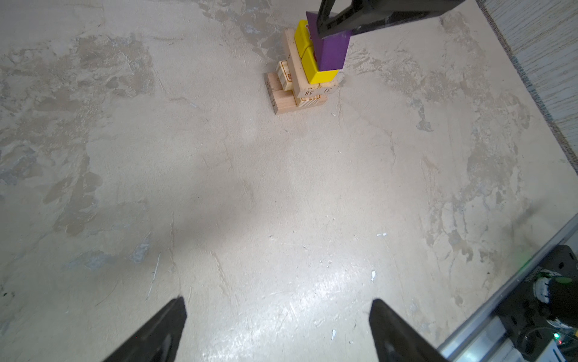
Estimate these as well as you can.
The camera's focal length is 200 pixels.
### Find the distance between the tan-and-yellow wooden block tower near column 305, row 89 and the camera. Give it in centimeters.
approx. 22.1 centimeters

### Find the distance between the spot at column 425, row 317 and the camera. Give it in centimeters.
approx. 26.0 centimeters

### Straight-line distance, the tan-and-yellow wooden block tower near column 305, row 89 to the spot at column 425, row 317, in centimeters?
approx. 30.6 centimeters

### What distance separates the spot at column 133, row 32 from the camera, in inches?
approx. 9.9 inches

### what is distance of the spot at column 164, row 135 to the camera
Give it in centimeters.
approx. 23.3 centimeters

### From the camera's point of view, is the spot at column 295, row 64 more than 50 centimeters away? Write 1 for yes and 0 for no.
0

